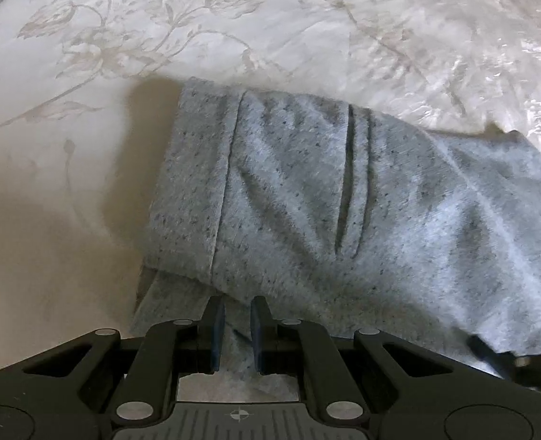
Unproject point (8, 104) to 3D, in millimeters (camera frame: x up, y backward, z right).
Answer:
(103, -232, -224)

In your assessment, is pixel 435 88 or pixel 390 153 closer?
pixel 390 153

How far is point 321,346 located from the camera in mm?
91

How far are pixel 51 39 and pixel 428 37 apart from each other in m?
0.380

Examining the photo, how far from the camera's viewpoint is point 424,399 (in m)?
0.062

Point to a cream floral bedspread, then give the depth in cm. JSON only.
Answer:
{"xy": [156, 16], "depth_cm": 27.7}

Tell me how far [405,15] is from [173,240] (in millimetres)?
336

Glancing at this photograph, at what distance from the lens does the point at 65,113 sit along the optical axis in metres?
0.239

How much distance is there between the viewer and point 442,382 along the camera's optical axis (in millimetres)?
67

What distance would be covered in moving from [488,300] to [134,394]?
24.5 cm

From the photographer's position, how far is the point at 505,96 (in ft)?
0.999

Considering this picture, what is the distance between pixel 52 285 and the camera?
0.209 m

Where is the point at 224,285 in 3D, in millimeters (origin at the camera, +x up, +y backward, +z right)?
(-37, -198, -26)

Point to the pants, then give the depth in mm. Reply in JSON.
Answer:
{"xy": [337, 202], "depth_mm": 219}

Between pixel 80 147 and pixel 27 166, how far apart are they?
0.153 ft

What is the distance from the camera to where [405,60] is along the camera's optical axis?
11.78 inches

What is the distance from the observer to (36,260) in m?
0.211

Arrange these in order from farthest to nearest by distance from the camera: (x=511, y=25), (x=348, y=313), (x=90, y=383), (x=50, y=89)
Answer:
(x=511, y=25) > (x=50, y=89) > (x=348, y=313) > (x=90, y=383)

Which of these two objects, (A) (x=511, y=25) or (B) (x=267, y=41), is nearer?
(B) (x=267, y=41)
